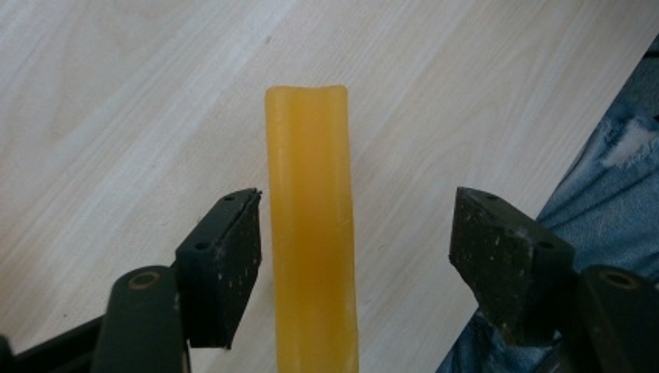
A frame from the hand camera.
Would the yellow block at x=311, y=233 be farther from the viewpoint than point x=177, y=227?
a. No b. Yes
a
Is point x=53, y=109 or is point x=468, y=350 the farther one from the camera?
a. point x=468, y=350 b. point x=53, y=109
a
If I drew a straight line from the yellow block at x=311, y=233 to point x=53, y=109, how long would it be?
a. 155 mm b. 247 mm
a
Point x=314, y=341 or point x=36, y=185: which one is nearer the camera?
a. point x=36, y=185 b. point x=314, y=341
b
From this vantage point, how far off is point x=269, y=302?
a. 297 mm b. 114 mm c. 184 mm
c
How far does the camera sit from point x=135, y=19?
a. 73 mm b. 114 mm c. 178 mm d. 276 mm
c
